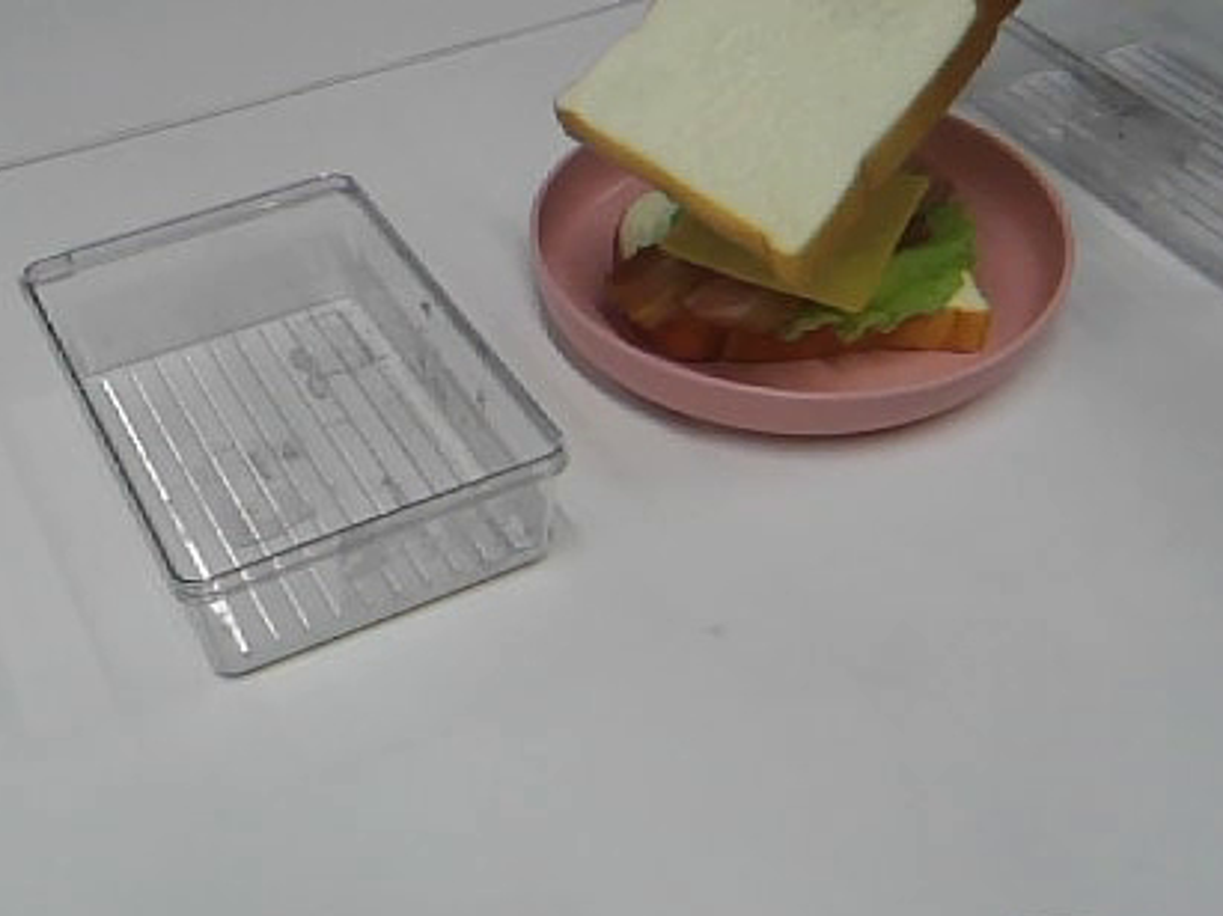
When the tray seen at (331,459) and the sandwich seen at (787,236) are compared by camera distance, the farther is the tray.
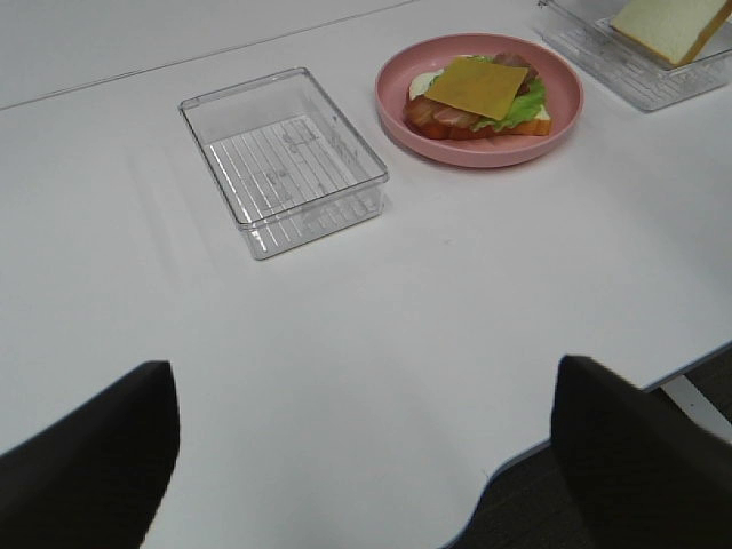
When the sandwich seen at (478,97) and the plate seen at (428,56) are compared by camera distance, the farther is the plate.
